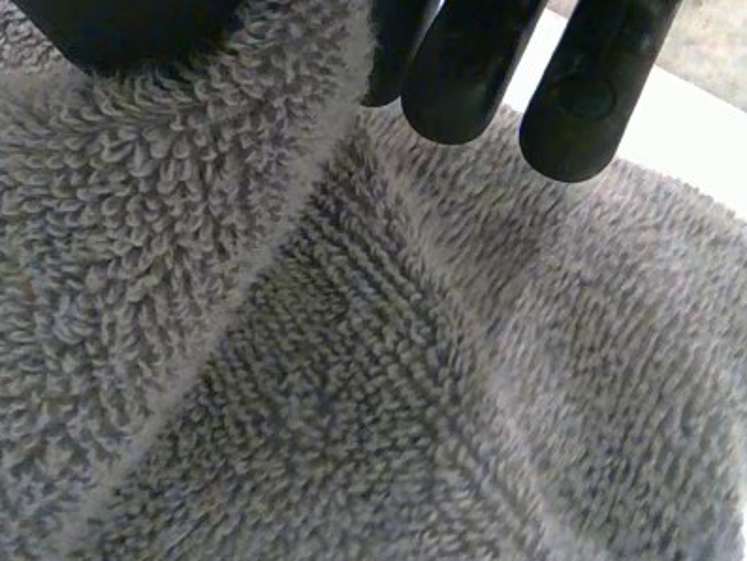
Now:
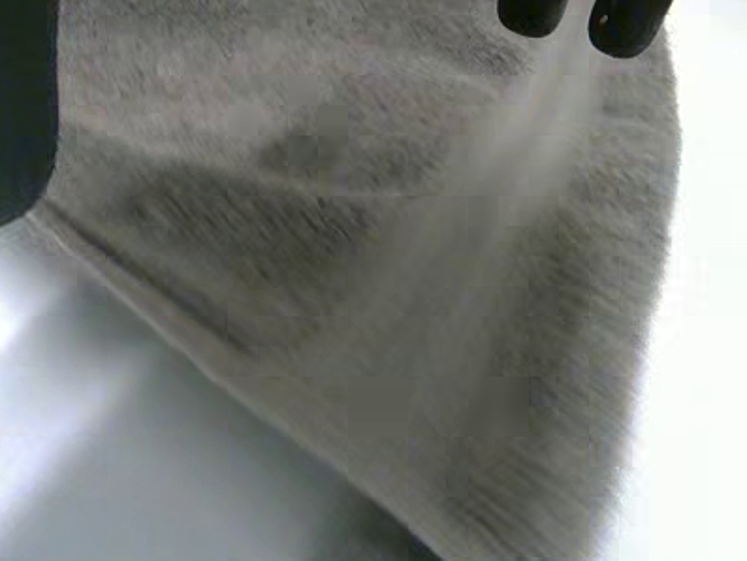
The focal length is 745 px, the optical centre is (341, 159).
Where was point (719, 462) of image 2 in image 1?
out of view
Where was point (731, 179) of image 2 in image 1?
out of view
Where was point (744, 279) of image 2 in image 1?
out of view
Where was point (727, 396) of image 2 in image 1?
out of view
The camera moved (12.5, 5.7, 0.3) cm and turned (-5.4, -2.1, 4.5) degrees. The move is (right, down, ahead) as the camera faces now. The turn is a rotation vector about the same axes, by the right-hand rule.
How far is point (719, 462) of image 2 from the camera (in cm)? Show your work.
Same point in image 1: out of view, so can't triangulate
Depth by eye ≈ 25.5 cm
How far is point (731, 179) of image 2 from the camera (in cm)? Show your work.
Same point in image 1: out of view, so can't triangulate
Depth by eye ≈ 39.3 cm
